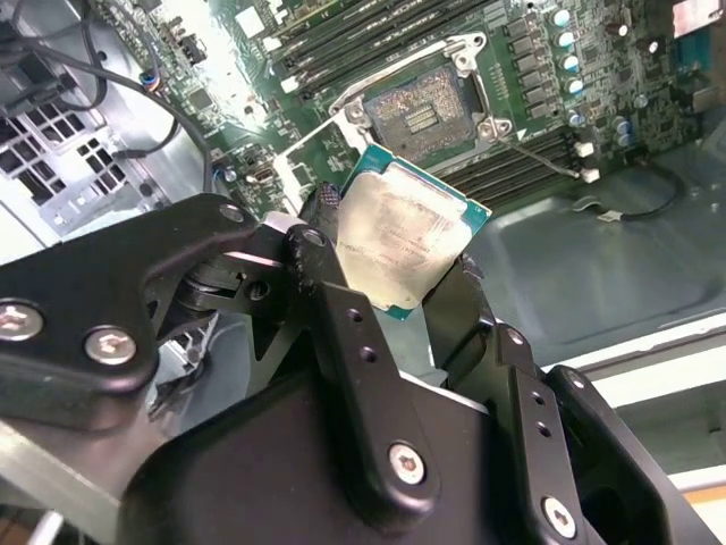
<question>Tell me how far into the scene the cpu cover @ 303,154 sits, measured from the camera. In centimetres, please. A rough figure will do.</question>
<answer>30 centimetres</answer>
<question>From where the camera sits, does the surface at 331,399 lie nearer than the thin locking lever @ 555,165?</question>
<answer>Yep</answer>
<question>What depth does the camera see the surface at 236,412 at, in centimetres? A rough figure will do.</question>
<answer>7 centimetres</answer>
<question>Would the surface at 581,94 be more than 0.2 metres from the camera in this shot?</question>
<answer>Yep</answer>
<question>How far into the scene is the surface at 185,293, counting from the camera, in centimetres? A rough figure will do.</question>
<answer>10 centimetres</answer>
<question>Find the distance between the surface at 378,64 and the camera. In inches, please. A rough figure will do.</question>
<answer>11 inches</answer>
